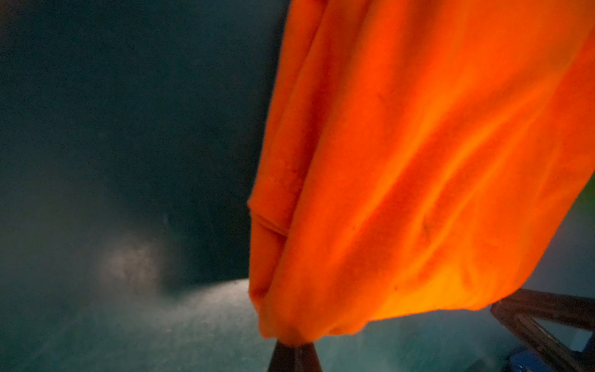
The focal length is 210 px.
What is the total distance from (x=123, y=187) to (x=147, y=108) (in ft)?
0.10

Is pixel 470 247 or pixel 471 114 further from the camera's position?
pixel 470 247

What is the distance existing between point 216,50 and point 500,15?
10.9cm

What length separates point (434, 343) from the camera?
211 millimetres

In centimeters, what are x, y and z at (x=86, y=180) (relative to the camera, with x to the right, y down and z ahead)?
(-7.6, -0.3, 7.6)

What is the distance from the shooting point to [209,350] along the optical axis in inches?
4.58

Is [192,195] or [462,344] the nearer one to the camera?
[192,195]

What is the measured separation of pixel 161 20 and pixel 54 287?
0.10m

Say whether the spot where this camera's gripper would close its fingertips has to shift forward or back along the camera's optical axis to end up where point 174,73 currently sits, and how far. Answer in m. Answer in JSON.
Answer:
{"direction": "back", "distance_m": 0.019}

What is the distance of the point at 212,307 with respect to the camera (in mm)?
109

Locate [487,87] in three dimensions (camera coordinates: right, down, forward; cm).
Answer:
(8.1, -4.0, 8.8)

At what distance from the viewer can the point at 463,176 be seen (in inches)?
3.72

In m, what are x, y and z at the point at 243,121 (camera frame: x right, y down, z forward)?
(-0.022, -0.027, 0.088)

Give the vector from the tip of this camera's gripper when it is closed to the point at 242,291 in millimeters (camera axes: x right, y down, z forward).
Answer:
(-28, 1, 18)

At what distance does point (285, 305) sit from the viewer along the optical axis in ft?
0.26

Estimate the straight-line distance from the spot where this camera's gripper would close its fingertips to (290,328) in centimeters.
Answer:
1.7

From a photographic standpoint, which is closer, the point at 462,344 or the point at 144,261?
the point at 144,261

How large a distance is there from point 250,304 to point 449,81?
5.33 inches

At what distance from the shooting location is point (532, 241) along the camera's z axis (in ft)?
0.48

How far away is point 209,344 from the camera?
0.12 meters

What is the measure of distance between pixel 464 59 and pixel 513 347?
432 millimetres

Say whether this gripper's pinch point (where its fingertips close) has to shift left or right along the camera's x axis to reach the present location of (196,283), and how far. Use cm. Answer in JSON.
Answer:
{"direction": "left", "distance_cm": 4.8}

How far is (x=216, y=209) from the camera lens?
0.312ft

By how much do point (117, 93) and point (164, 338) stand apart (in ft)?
0.35

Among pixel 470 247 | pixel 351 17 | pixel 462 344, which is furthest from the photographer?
pixel 462 344

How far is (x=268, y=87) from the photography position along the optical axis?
8.7 cm

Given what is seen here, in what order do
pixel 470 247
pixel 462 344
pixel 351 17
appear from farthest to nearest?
pixel 462 344
pixel 470 247
pixel 351 17
